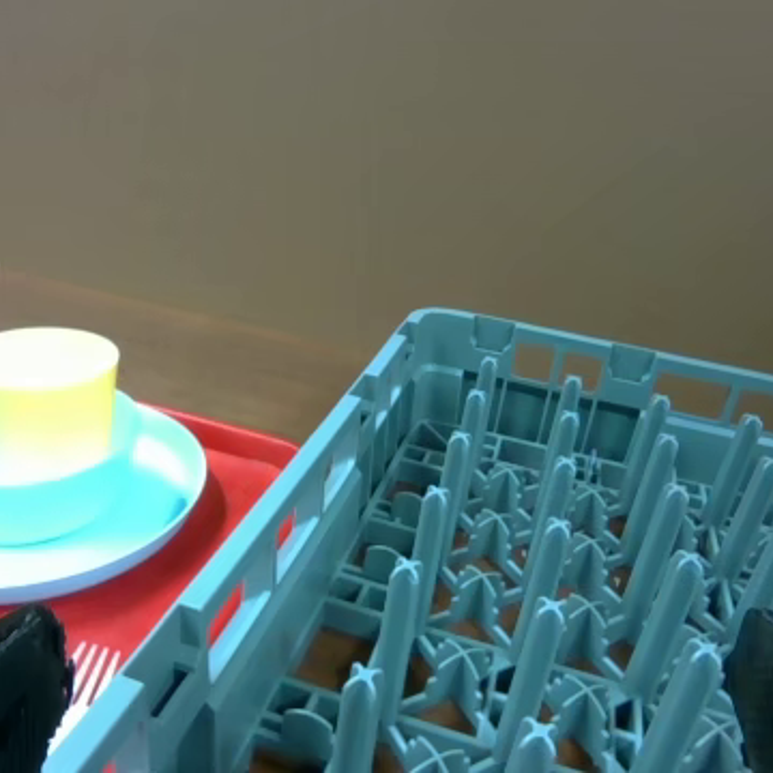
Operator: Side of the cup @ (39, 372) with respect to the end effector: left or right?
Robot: left
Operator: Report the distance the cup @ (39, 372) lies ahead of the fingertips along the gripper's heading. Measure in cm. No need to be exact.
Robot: ~26 cm
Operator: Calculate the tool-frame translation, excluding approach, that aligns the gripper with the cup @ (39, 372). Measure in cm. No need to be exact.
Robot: left 19 cm / down 8 cm
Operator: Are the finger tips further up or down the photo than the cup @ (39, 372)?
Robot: down
